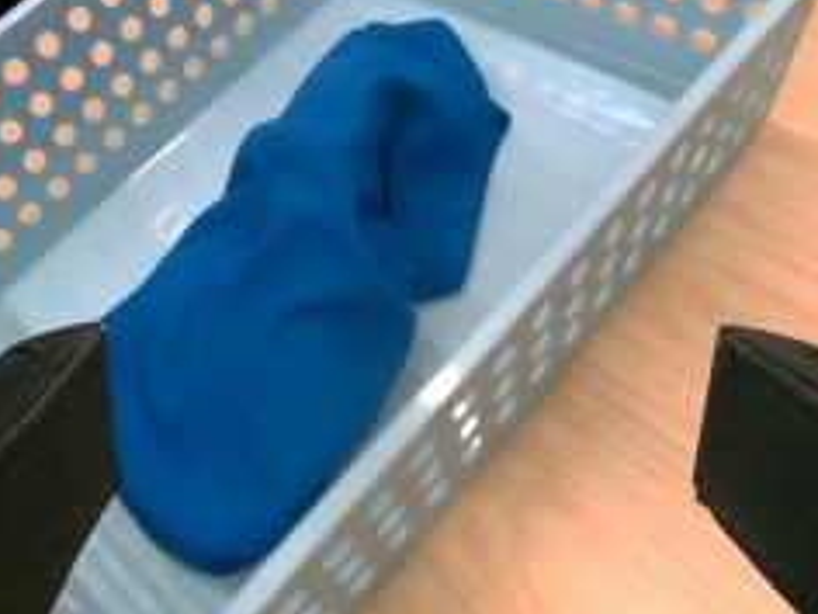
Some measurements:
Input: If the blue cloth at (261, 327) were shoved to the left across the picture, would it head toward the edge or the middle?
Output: The edge.
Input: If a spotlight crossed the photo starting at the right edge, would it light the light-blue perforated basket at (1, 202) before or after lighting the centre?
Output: After.
